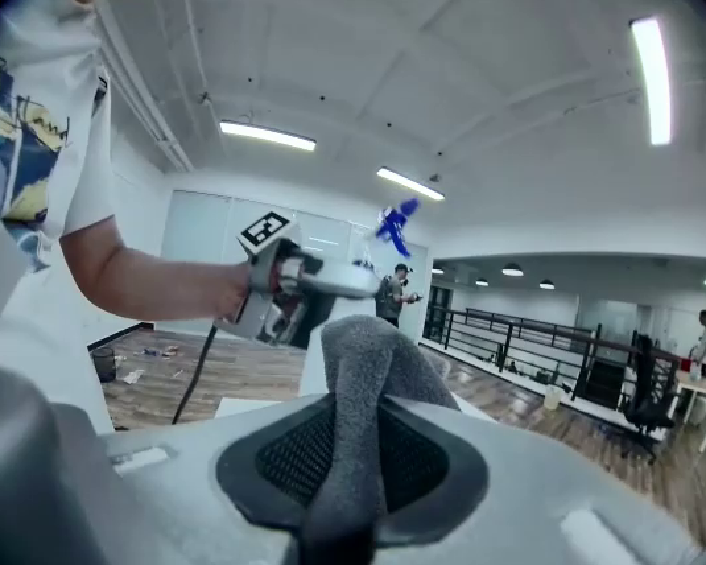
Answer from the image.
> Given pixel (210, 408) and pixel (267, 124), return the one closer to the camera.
pixel (210, 408)
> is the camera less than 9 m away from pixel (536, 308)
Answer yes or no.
yes
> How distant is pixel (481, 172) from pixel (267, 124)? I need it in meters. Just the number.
3.81
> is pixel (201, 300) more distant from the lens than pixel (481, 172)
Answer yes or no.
no
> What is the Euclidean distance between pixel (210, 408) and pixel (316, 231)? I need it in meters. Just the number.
3.02
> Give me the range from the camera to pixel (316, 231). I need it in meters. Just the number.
3.51
